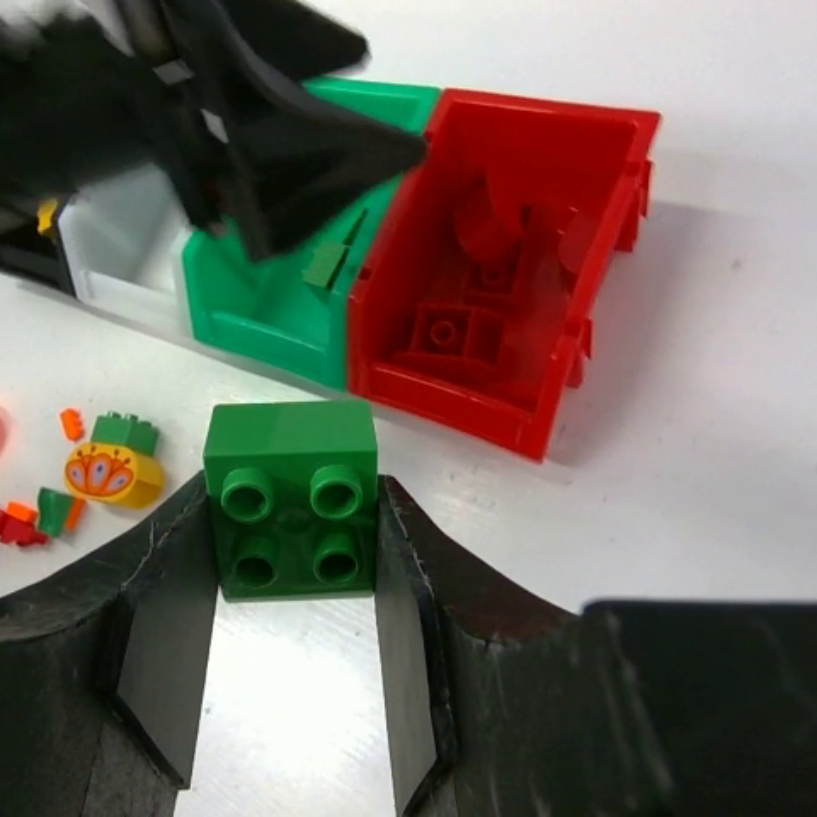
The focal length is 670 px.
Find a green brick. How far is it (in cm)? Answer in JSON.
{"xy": [291, 451], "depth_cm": 12.1}
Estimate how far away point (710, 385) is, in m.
0.355
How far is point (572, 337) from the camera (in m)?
0.313
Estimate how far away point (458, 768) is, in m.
0.063
